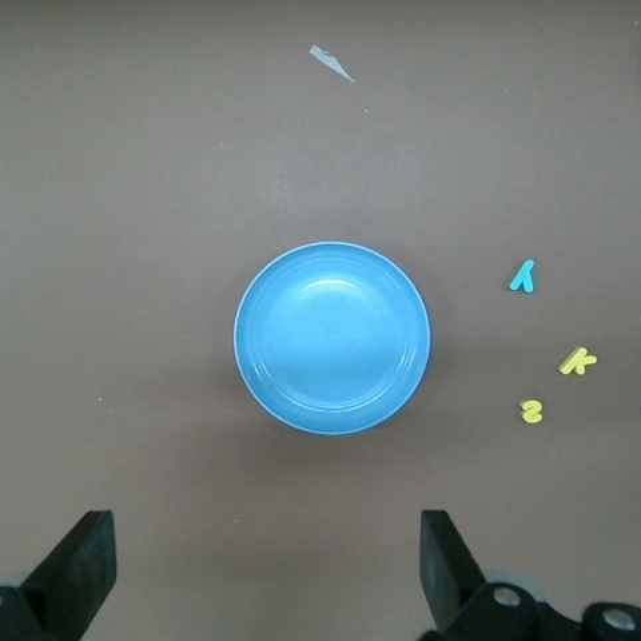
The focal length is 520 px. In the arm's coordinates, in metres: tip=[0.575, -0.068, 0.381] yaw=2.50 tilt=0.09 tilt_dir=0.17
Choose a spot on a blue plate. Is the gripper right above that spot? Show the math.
Blue plate: at (331, 339)
Spot straight below the gripper: (315, 329)
Offset right in the picture ~ 0.017 m
Offset up in the picture ~ -0.011 m
Picture right, in the arm's axes = (cos(yaw), sin(yaw)) = (cos(2.50), sin(2.50)) = (-0.801, 0.598)
Picture up, in the arm's axes = (-sin(yaw), cos(yaw)) = (-0.598, -0.801)
Move = offset right * picture right + offset up * picture up = 0.017 * (-0.801, 0.598) + (-0.011) * (-0.598, -0.801) = (-0.007, 0.019) m
New position = tip + move = (0.575, -0.068) + (-0.007, 0.019) = (0.568, -0.049) m
Length of the move = sqrt((-0.007)**2 + 0.019**2) = 0.02025 m
Lined up (within 0.02 m)? 0.02025 >= 0.02, so no
